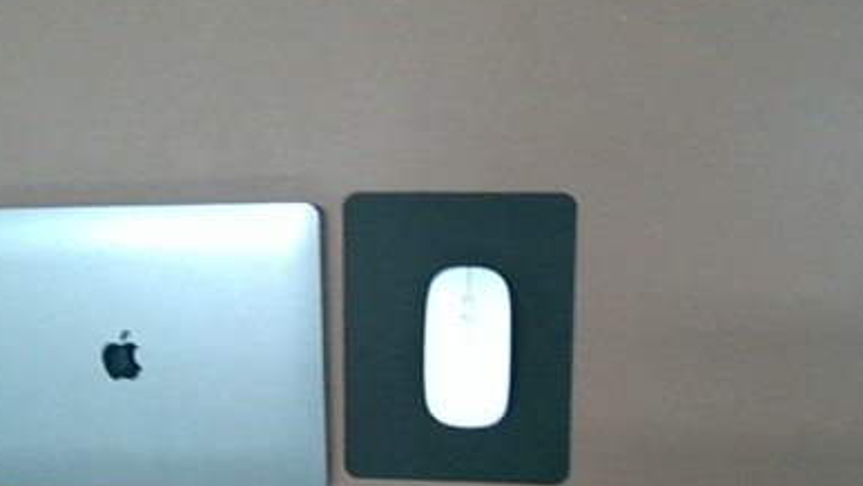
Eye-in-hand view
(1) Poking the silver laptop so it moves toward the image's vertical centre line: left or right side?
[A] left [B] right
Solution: A
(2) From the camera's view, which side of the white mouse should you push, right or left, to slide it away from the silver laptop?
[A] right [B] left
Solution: B
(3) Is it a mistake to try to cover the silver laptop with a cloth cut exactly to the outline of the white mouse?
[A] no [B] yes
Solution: B
